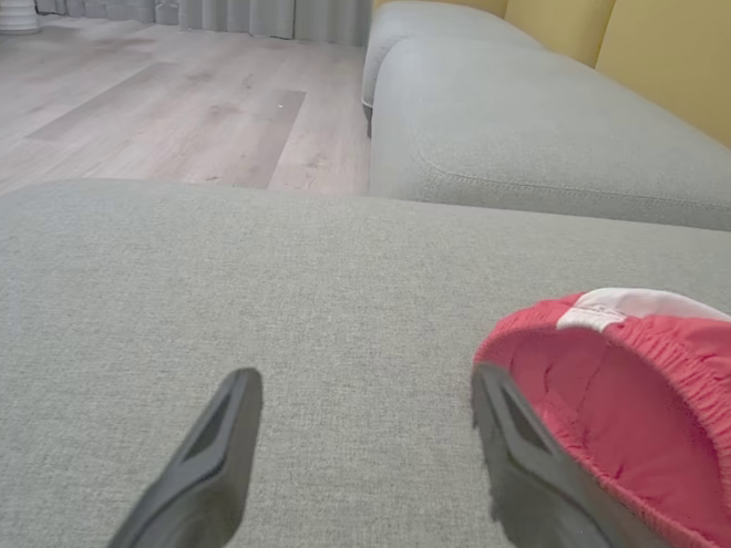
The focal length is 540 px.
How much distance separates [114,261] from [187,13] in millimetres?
3768

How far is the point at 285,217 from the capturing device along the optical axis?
424 millimetres

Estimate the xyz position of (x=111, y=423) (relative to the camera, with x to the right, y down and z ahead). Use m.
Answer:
(-0.110, 0.064, 0.227)

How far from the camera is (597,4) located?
5.422 feet

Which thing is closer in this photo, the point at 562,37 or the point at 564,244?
the point at 564,244

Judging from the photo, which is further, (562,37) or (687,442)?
(562,37)

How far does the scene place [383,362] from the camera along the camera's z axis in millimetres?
273

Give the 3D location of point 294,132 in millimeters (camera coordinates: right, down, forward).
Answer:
(-244, -482, 1921)

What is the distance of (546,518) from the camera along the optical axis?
0.237 ft

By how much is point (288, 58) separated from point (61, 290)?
3037 mm

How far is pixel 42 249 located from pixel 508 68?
106.5 centimetres

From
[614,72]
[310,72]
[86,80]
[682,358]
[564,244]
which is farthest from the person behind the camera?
[310,72]

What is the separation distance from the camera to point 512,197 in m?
0.69

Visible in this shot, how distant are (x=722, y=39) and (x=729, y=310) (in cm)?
97.4

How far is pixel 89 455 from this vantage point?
212mm

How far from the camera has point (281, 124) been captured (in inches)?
77.80

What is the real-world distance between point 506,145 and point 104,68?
7.479ft

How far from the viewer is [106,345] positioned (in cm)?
26.9

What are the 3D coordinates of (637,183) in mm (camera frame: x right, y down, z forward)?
(350, -116, 710)

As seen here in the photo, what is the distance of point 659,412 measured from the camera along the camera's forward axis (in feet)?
0.69

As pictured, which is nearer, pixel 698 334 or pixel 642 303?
pixel 698 334

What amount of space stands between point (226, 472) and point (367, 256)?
0.30 m

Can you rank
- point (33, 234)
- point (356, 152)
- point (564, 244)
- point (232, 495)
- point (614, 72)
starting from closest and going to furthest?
point (232, 495) < point (33, 234) < point (564, 244) < point (614, 72) < point (356, 152)
